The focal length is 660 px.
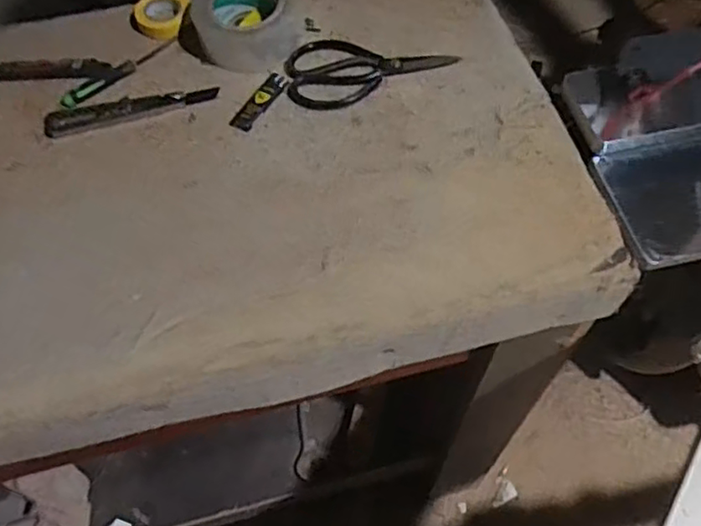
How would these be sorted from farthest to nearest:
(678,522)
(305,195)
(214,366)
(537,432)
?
(537,432)
(305,195)
(214,366)
(678,522)

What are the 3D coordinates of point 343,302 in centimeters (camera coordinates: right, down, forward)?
(-0.6, 3.6, 60.3)

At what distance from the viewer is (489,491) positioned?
1414mm

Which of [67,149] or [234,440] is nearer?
[67,149]

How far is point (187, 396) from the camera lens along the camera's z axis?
573 mm

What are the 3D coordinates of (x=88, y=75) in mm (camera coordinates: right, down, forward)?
(-288, -206, 728)

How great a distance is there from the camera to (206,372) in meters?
0.572

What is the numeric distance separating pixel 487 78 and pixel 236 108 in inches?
11.04

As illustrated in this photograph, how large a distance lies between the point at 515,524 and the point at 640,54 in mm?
971

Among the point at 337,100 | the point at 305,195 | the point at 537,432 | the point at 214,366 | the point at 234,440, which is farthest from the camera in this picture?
the point at 537,432

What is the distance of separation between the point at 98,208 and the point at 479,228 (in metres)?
0.371

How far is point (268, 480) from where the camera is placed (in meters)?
1.156

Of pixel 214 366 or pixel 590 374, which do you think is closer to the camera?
pixel 214 366

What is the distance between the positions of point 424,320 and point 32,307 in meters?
0.355

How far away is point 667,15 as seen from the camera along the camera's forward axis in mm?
1225

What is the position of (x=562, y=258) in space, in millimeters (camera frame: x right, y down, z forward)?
(202, -4, 632)

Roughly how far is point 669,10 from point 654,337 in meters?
0.677

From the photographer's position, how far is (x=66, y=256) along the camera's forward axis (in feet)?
2.041

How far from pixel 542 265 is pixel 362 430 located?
593 millimetres

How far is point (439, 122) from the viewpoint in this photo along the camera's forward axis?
705 mm

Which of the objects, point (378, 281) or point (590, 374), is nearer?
point (378, 281)

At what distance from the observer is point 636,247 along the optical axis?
0.635 metres

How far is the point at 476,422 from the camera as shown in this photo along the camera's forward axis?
39.27 inches
